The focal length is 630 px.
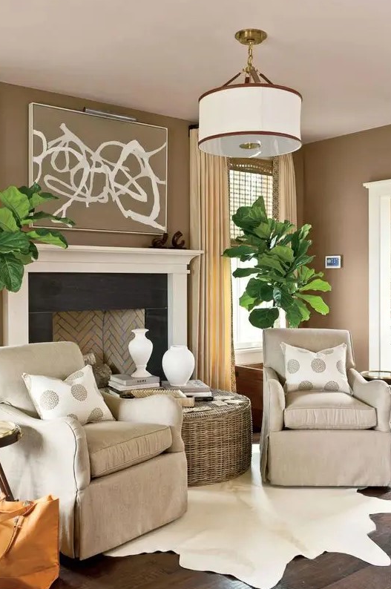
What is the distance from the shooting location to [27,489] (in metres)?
3.01

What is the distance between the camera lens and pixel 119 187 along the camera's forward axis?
502 centimetres

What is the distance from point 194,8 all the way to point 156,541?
2.65m

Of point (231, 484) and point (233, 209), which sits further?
point (233, 209)

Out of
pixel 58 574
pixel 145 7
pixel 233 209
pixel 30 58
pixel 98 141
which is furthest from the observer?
pixel 233 209

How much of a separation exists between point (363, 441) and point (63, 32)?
2.93 meters

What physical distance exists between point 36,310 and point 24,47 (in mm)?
1798

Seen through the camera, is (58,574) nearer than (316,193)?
Yes

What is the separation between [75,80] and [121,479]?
112 inches

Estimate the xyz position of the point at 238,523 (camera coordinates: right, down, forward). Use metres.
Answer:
(0.22, 1.16, 3.19)

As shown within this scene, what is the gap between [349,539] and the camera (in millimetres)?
2979

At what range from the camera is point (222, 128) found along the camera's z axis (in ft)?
9.63

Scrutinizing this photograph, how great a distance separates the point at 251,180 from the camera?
5970 millimetres

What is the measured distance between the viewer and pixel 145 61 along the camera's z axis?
403cm

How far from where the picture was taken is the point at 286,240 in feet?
16.9

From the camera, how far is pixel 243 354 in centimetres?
596

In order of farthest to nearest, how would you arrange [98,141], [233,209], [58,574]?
[233,209] → [98,141] → [58,574]

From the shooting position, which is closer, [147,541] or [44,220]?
[147,541]

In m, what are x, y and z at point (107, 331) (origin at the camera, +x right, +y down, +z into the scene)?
(-0.73, 0.30, 5.22)

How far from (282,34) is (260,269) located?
2.07 metres

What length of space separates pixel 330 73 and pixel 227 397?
2.29 m

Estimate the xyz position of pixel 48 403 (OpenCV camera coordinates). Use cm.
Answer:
(-73, 54, 312)

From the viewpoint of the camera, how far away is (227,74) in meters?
4.28
